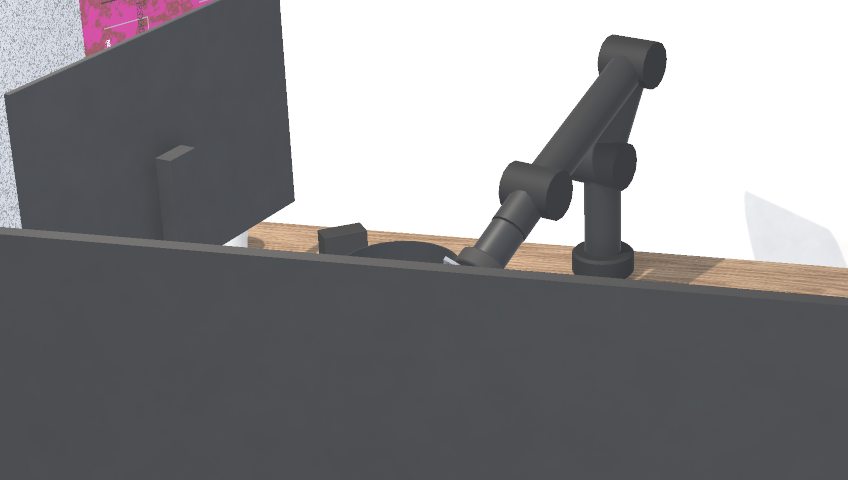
**Question:** Pick the nearer of the spot at (19, 79) and the monitor at (161, 131).
**Answer:** the monitor at (161, 131)

**Question:** Is the spot at (541, 108) farther from the camera than the spot at (150, 74), or is it the other way around?
**Answer:** the spot at (541, 108)

**Question:** Which is closer: the spot at (116, 453), the spot at (266, 52)?
**Answer:** the spot at (116, 453)

**Question:** Quick one: depth of the spot at (245, 220)?
**Answer:** approximately 2.8 m

**Question:** From where this photo was taken, how far away is the spot at (545, 226)?
**Answer:** approximately 3.2 m

